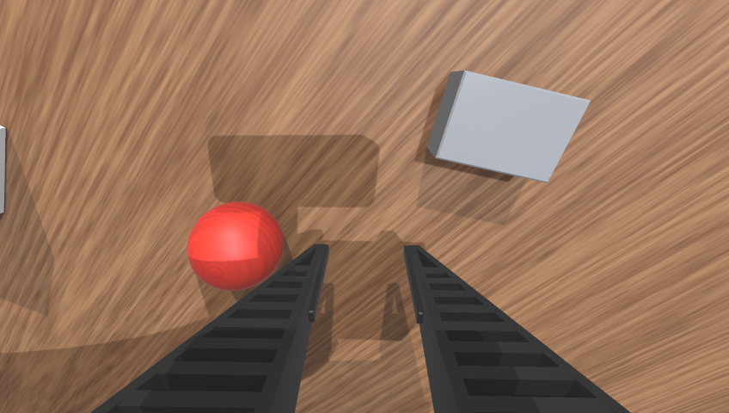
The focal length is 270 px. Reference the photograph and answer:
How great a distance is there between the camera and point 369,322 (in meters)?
0.168

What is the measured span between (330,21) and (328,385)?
0.220 meters

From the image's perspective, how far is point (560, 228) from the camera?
136 millimetres

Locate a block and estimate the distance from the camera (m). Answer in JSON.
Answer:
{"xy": [504, 126], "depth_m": 0.097}

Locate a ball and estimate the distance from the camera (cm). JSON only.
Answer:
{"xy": [235, 246], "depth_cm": 10.6}

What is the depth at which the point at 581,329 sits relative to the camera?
16.3 centimetres

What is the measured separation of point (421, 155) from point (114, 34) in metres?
0.135

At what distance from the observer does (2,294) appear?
6.81 inches

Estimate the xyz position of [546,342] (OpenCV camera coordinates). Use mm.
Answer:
(113, 85, 169)

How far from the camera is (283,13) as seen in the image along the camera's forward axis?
10.3 centimetres

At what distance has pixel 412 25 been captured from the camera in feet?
0.338

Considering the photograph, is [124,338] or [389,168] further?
[124,338]

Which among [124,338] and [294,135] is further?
[124,338]

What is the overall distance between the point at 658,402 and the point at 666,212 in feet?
0.509

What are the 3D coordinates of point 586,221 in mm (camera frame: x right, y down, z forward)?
(109, 7, 133)

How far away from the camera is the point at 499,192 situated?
0.129 metres

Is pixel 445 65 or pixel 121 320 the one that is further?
pixel 121 320

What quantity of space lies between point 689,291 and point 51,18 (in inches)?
12.85

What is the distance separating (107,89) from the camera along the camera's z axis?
4.64 inches
